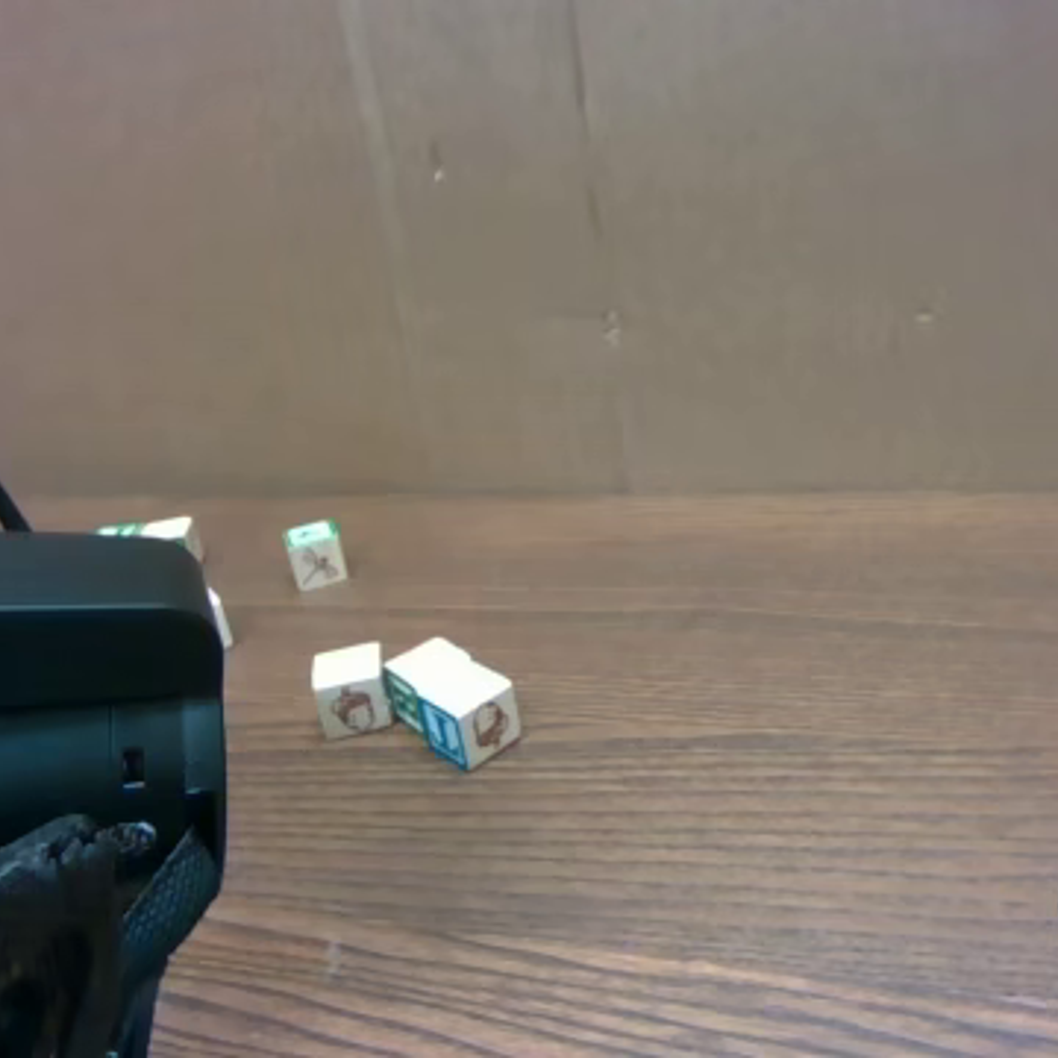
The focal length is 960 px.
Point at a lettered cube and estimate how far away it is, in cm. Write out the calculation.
Location: (468, 703)
Edges: (433, 747), (504, 677)
Size in the image = sqrt((504 - 433)^2 + (747 - 677)^2) = 100 px
Actual size ≈ 4.3 cm
Distance from the camera = focal length * actual size / size in the image = 960 * 4.3 / 100 = 41.3 cm
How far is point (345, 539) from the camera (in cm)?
63.8
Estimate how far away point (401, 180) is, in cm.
60.7
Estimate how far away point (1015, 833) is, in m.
0.340
